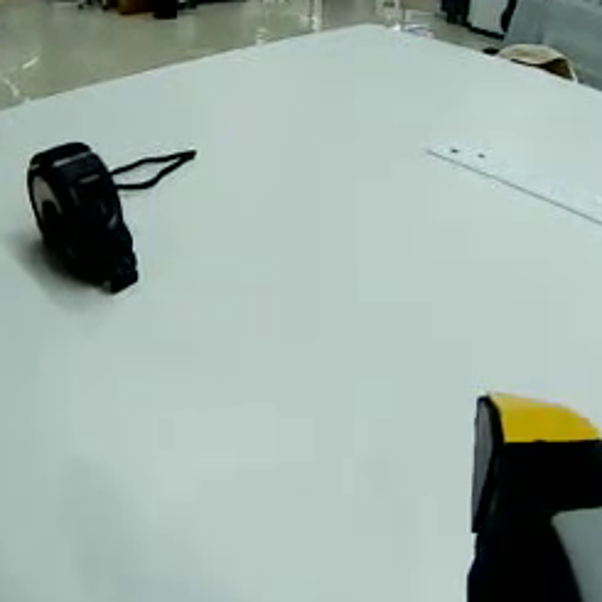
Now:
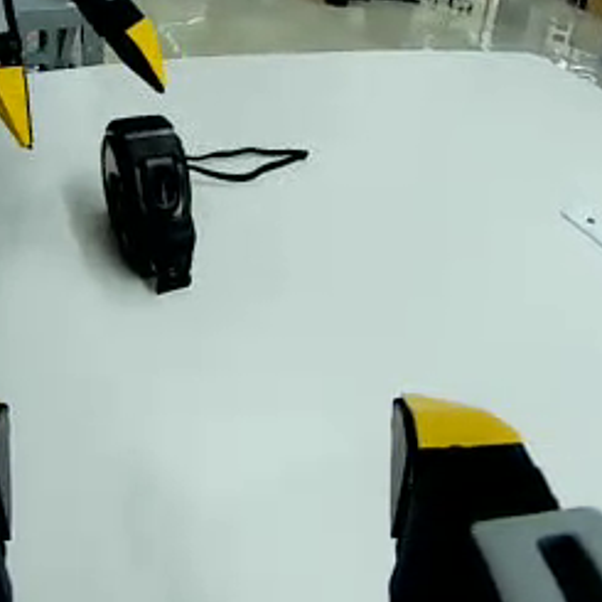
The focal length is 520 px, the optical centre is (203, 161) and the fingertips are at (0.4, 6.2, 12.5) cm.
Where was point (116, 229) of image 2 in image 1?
[57, 249]
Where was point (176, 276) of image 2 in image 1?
[125, 274]
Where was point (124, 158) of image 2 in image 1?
[58, 183]
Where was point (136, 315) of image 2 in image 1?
[95, 321]
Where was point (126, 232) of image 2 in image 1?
[71, 246]
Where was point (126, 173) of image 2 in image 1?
[62, 195]
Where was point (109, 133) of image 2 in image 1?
[34, 167]
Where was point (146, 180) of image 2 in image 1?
[82, 196]
